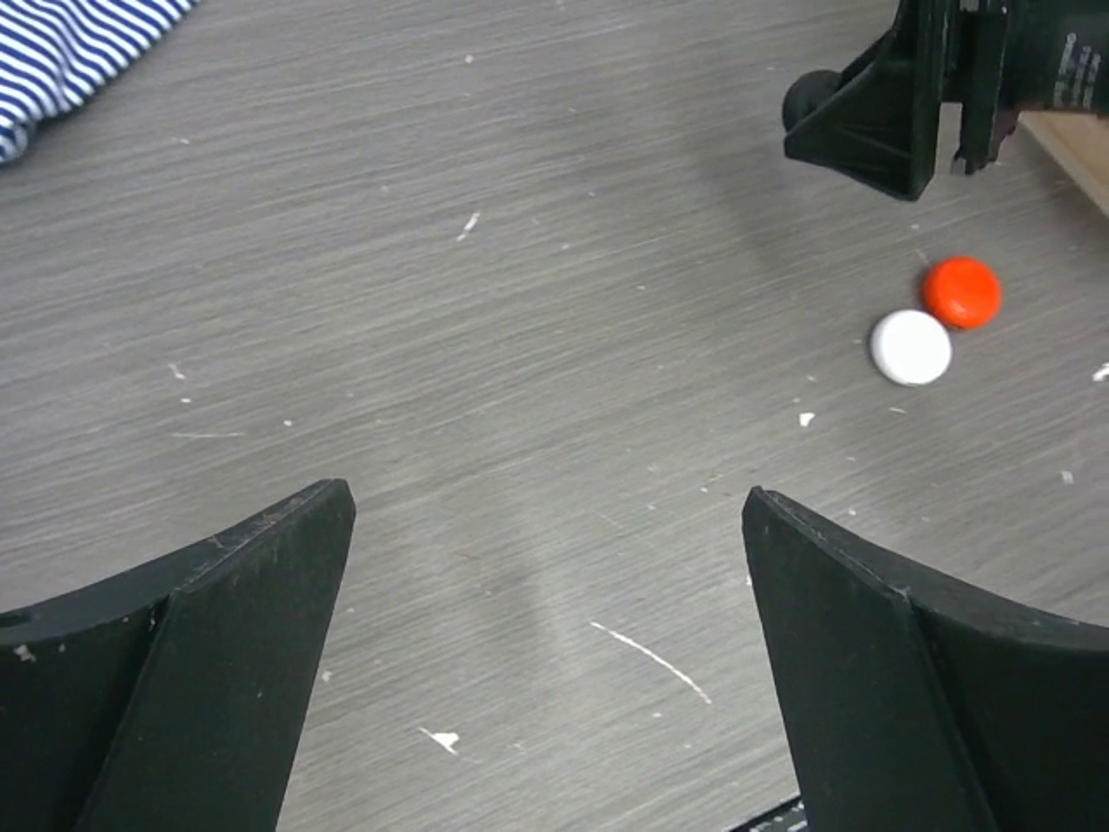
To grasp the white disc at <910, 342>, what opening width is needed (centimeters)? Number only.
5.1
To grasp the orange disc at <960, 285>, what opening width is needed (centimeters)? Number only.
4.9
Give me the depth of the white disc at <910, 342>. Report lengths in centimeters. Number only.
42.6
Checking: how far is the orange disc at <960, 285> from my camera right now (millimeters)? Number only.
439
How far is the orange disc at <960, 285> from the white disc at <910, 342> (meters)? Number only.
0.058
